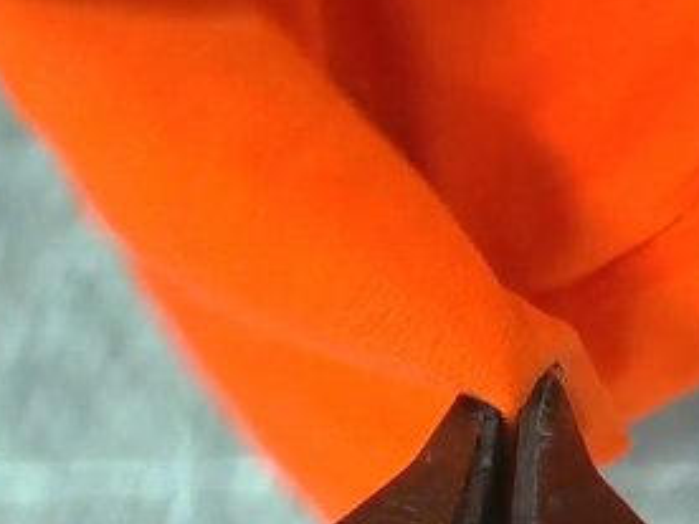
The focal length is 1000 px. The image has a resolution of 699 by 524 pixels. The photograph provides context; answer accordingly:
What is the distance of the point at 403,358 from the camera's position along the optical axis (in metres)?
0.14

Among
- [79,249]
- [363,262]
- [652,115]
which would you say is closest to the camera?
[363,262]

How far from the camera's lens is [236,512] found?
0.32m

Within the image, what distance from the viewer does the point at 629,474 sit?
0.24 metres

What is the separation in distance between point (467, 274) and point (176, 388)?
19.1 centimetres

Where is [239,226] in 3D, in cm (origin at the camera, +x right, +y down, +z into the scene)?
(-1.5, -0.5, 15.0)

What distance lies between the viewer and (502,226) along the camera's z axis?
0.724 feet

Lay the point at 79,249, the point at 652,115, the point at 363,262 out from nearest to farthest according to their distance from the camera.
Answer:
1. the point at 363,262
2. the point at 652,115
3. the point at 79,249

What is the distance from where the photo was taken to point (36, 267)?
0.34 m

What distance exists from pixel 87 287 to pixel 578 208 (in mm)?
173

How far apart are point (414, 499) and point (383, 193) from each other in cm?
6.2

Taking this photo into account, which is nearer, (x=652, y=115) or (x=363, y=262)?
(x=363, y=262)

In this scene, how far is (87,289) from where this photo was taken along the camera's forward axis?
0.33 meters

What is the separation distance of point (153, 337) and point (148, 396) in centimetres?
2.0

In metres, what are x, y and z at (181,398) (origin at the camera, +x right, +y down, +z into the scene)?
(-0.050, 0.042, 0.319)

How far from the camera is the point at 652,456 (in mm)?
240

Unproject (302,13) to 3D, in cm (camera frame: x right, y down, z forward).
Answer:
(-0.8, -4.5, 18.6)

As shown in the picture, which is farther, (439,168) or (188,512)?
(188,512)

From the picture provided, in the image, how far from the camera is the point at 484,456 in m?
0.11

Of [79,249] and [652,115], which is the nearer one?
[652,115]

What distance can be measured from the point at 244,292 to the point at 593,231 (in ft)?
0.30

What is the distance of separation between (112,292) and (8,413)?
71 mm

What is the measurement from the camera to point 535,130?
21.9 cm
